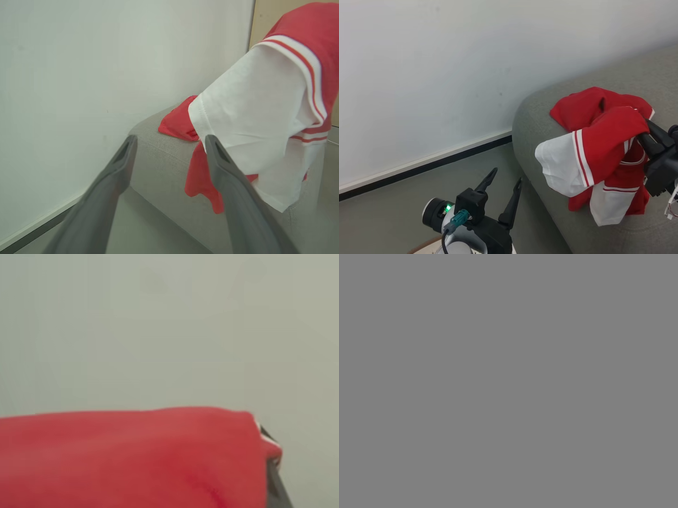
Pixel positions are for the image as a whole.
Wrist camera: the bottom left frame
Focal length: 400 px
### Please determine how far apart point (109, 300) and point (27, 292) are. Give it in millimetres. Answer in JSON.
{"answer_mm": 139}

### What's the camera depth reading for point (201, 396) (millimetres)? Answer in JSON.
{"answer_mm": 675}

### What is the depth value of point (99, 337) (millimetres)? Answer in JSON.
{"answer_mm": 702}

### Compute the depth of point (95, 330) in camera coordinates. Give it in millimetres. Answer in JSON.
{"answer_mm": 700}

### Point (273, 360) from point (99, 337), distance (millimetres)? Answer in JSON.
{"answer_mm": 289}

